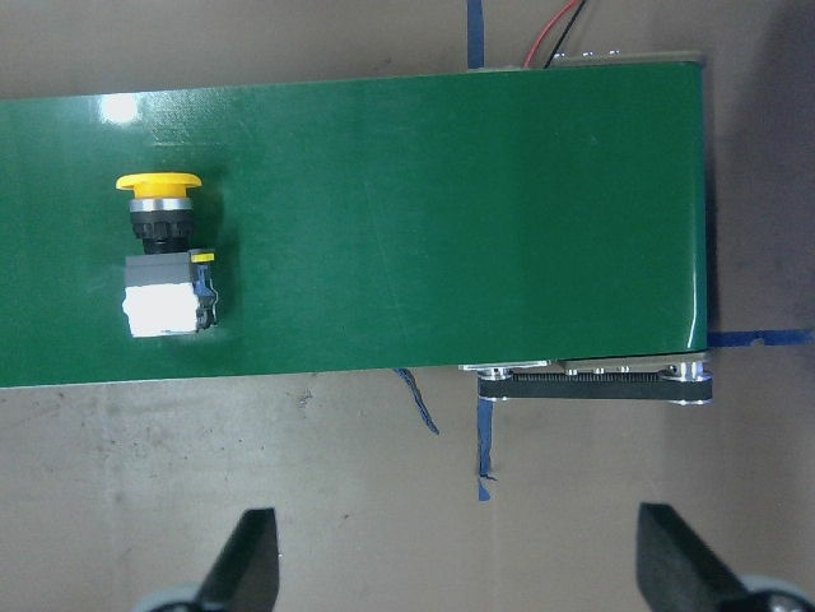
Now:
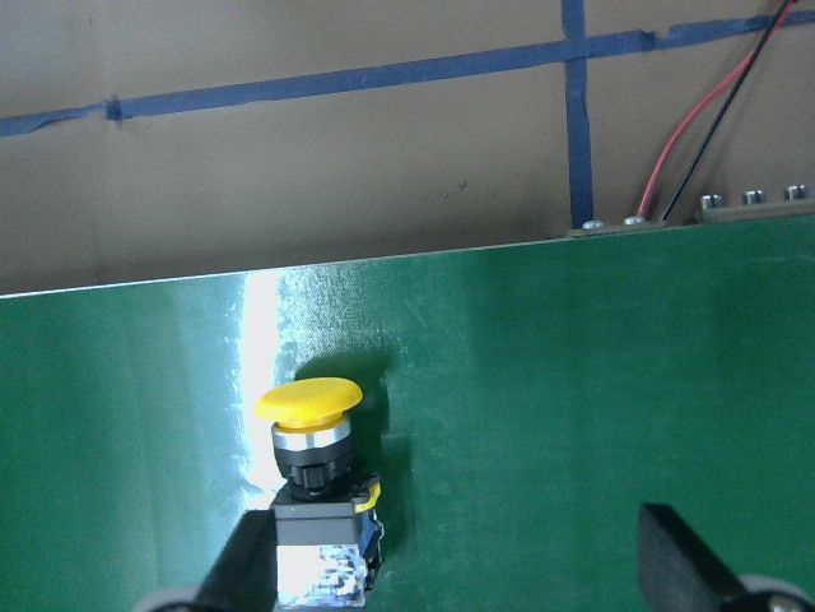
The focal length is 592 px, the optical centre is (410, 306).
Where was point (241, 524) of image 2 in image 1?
on the gripper
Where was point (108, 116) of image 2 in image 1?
out of view
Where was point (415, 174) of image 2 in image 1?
[351, 49]
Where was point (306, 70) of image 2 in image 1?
out of view
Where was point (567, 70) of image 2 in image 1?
out of view
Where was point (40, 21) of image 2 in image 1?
out of view
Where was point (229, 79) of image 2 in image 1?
out of view
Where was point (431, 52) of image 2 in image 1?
out of view
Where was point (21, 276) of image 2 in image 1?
out of view
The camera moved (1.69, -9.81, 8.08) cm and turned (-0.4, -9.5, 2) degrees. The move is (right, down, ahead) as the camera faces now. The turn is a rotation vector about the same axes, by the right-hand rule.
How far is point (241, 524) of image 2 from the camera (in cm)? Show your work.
In image 1: it moves with the camera, so can't triangulate
Estimated depth ≈ 13.5 cm
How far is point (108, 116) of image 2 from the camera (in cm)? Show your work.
In image 1: out of view, so can't triangulate
Estimated depth ≈ 31.4 cm
